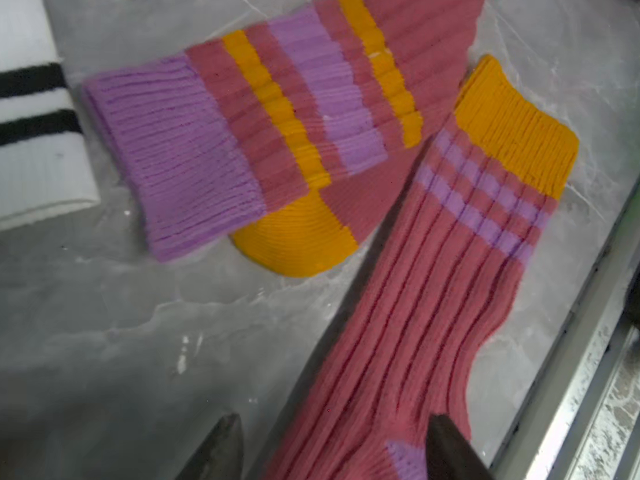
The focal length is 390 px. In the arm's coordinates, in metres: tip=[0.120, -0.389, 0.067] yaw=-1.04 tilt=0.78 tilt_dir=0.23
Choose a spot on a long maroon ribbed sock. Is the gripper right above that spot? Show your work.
Long maroon ribbed sock: pixel (405, 317)
Where the gripper would land: (300, 398)
Gap right in the picture ≈ 0.044 m
Gap up in the picture ≈ 0.028 m
Picture right, in the arm's axes = (cos(yaw), sin(yaw)) = (cos(-1.04), sin(-1.04)) = (0.506, -0.862)
Picture up, in the arm's axes = (-sin(yaw), cos(yaw)) = (0.862, 0.506)
Move = gap right × picture right + gap up × picture up = 0.044 × (0.506, -0.862) + 0.028 × (0.862, 0.506) = (0.046, -0.024) m
New position = tip + move = (0.120, -0.389) + (0.046, -0.024) = (0.166, -0.413) m
Distance to move = √(0.046² + (-0.024)²) = 0.052 m
Lined up (within 0.02 m)? 0.052 ≥ 0.02, so no
